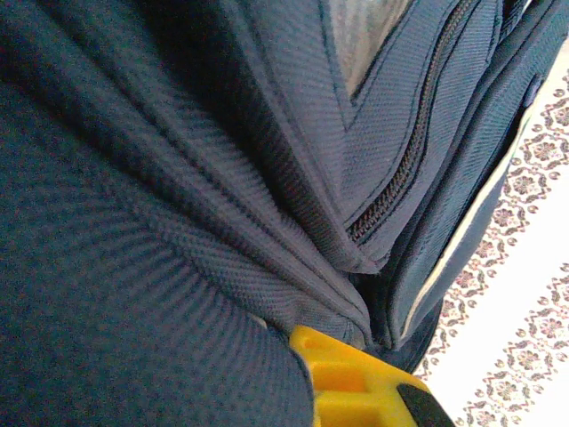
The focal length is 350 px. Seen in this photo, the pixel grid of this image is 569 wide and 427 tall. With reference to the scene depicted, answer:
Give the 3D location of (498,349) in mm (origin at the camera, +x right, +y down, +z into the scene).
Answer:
(352, 212, 554)

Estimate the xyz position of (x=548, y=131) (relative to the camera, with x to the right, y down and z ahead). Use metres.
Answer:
(0.430, -0.136, 0.552)

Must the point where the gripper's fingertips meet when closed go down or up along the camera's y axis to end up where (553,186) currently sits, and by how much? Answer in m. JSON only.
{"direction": "up", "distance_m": 0.081}

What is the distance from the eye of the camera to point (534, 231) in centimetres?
54.7

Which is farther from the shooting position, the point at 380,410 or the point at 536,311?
the point at 536,311

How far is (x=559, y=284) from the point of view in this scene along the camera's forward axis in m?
0.522

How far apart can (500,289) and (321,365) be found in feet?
2.002

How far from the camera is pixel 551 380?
20.24 inches

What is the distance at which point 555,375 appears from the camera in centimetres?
51.3

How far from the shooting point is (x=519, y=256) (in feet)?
1.817

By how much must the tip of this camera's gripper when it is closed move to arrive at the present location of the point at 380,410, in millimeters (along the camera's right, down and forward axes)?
(16, -2, -37)

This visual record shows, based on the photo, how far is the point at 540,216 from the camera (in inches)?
21.43

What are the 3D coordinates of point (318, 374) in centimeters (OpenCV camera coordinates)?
(0.8, 3.3, 7.2)

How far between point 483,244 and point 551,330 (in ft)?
0.509

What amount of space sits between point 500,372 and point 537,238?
0.219 m

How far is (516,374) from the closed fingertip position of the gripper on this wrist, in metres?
0.614

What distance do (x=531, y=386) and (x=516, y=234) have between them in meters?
0.232

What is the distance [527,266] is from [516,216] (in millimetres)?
80

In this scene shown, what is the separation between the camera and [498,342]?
0.555 meters

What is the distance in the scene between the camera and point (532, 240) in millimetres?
547

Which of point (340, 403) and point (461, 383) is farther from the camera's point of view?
point (461, 383)

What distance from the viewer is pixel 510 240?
0.563 m

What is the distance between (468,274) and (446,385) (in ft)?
0.630

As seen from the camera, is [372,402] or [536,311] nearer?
[372,402]

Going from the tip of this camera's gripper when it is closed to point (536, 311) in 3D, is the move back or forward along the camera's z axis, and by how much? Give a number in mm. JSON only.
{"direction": "forward", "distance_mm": 439}
